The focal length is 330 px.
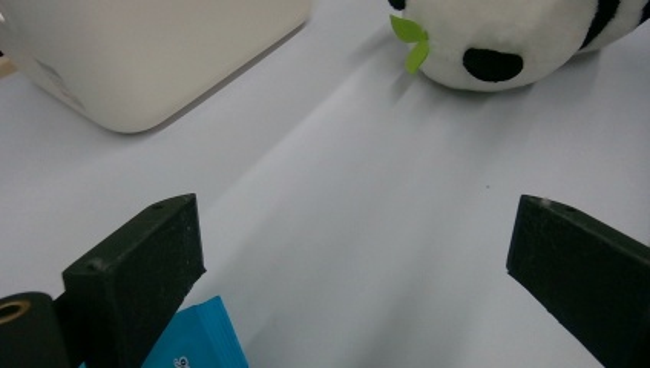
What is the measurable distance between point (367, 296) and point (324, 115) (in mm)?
150

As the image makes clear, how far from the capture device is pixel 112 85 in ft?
0.70

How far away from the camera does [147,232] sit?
0.07 metres

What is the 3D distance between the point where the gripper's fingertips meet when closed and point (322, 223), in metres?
0.10

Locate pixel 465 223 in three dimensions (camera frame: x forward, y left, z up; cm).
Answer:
(21.3, -9.0, -2.5)

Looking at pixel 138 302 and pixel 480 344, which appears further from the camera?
pixel 480 344

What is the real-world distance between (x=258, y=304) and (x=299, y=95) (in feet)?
0.58

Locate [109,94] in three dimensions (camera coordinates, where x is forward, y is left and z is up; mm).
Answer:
(219, 143, 60)

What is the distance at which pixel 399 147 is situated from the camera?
25.1 cm

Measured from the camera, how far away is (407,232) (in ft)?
0.69

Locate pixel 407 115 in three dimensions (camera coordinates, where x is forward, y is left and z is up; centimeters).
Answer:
(27.3, -6.7, 5.6)

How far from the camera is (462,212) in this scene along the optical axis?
0.22m

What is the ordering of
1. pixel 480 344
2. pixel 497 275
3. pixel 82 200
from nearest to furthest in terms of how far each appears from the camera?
pixel 480 344
pixel 497 275
pixel 82 200

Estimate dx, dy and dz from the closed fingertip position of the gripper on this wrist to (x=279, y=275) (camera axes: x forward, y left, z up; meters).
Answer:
(0.079, 0.036, -0.045)

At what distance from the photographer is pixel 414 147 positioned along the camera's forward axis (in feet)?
0.83

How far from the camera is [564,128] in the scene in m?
0.26

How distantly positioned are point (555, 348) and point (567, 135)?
0.17 m

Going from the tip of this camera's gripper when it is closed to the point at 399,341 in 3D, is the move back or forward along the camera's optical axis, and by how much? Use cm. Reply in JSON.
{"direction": "forward", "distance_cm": 5.8}

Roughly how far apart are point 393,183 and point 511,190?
0.265 ft

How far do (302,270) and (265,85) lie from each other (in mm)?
177

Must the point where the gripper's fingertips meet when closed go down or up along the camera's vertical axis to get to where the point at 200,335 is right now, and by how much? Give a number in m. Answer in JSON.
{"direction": "down", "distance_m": 0.055}

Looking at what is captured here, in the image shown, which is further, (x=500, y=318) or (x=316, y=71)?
(x=316, y=71)

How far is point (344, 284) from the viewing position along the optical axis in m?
0.19

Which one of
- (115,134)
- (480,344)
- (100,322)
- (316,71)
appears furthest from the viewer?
(316,71)

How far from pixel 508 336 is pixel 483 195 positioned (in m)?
0.09

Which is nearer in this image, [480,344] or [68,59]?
[480,344]

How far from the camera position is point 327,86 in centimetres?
29.6
